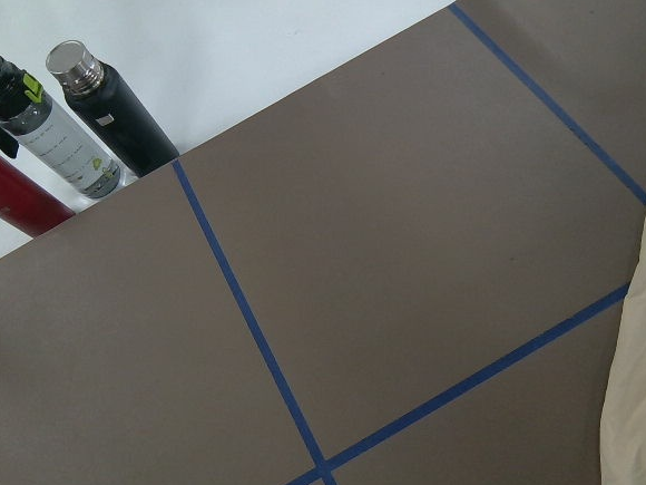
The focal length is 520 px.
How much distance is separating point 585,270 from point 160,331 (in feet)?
1.42

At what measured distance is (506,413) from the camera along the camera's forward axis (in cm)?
45.8

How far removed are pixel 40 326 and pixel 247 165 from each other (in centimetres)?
29.8

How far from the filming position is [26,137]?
2.050ft

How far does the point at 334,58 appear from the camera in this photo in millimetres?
797

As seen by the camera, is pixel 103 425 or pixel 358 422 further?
pixel 103 425

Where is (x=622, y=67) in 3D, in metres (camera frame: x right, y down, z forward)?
(0.331, -0.194, 0.581)

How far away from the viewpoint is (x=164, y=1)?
3.027ft

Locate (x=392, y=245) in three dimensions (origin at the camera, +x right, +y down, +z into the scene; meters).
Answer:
(0.073, 0.004, 0.543)

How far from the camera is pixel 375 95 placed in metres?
0.63

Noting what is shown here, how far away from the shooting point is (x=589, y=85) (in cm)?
57.9

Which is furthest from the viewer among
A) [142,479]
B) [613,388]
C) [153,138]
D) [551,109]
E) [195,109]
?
[195,109]

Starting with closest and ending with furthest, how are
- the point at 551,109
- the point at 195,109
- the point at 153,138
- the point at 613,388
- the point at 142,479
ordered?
1. the point at 613,388
2. the point at 142,479
3. the point at 551,109
4. the point at 153,138
5. the point at 195,109

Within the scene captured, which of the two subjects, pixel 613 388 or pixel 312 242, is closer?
pixel 613 388

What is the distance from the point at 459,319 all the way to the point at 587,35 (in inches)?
14.74

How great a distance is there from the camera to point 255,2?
2.885 ft

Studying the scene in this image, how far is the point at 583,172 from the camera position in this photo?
0.54m

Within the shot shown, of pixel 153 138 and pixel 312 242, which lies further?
pixel 153 138

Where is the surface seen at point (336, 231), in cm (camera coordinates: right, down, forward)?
(1.5, -1.2, 56.1)

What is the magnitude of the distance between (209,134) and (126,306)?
1.041 ft

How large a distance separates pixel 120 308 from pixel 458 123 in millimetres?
430

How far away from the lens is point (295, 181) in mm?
597

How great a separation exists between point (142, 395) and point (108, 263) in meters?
0.16
